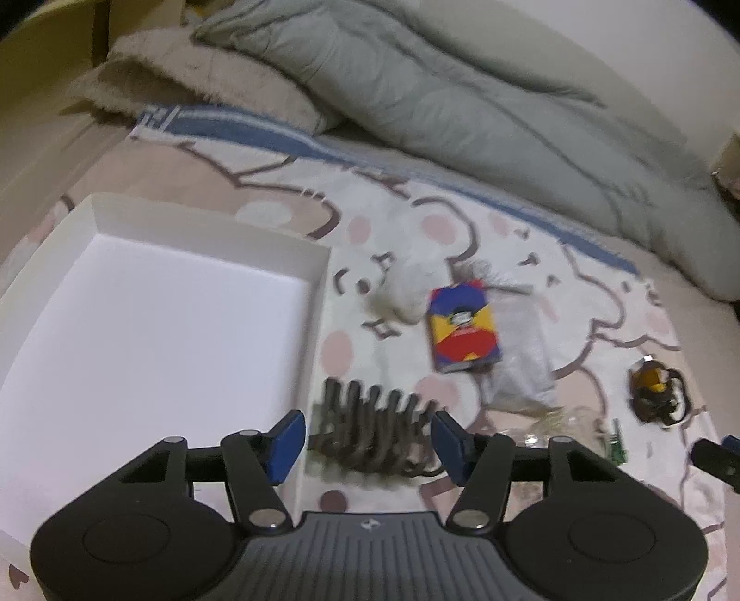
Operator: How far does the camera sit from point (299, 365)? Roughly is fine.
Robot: 28cm
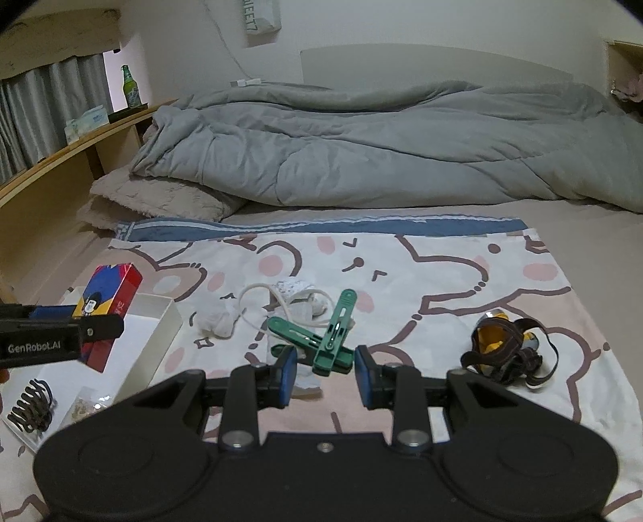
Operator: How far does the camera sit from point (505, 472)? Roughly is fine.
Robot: 4cm
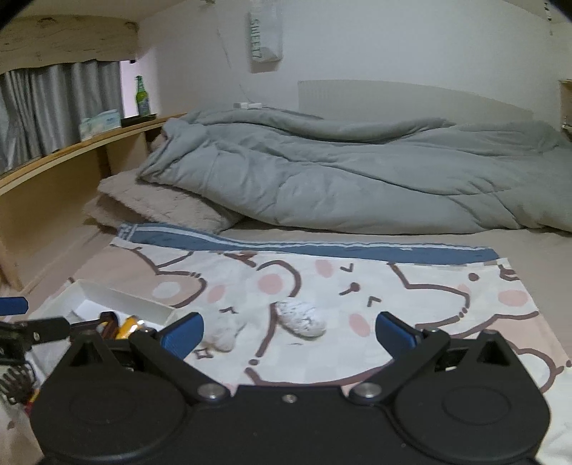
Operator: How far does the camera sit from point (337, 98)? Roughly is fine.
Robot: 99cm
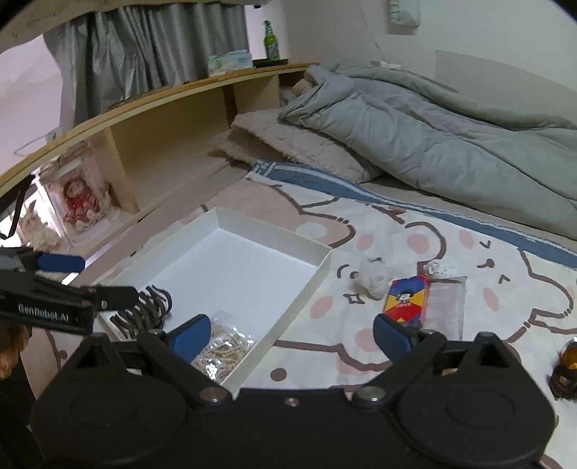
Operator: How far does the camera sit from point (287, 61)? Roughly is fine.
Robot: 96cm
